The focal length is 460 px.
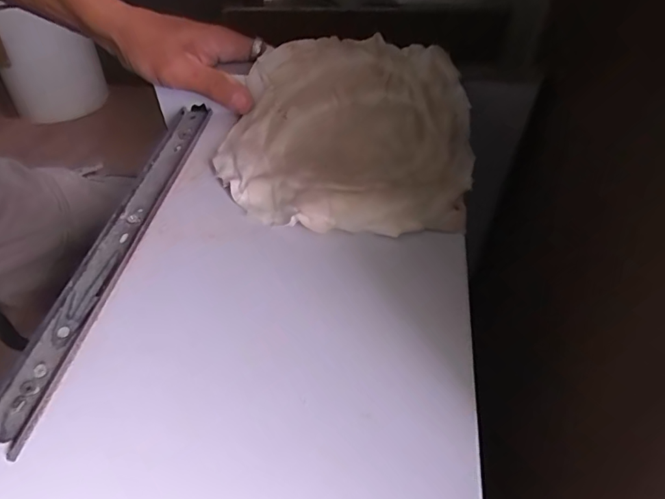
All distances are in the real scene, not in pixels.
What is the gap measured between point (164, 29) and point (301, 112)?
0.127 meters

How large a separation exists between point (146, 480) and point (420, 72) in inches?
11.89

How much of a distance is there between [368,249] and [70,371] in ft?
0.566

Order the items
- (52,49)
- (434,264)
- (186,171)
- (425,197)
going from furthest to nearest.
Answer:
(52,49), (186,171), (425,197), (434,264)

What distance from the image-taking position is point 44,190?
0.466m

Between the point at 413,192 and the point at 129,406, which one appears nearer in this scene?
the point at 129,406

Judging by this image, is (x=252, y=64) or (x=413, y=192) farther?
(x=252, y=64)

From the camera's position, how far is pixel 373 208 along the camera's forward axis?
0.281 metres

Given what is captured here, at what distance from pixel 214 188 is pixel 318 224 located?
8.6 cm

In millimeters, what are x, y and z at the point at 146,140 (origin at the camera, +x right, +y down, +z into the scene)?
(-478, -280, 1134)

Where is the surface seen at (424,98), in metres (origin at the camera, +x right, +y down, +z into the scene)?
(0.062, -0.104, 0.320)

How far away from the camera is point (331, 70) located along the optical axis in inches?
13.13

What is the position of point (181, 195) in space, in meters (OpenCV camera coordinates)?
(-0.104, -0.037, 0.308)

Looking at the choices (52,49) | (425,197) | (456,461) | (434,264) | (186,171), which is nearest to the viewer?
(456,461)

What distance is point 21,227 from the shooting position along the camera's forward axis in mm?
425

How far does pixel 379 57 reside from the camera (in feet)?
1.103

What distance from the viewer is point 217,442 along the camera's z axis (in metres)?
0.203

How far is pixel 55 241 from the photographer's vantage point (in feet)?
1.428

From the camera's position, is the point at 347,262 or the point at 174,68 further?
the point at 174,68

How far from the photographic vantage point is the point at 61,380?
214 millimetres

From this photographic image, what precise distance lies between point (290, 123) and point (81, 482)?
0.247 metres

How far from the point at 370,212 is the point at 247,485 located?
163mm

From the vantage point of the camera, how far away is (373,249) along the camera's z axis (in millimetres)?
272
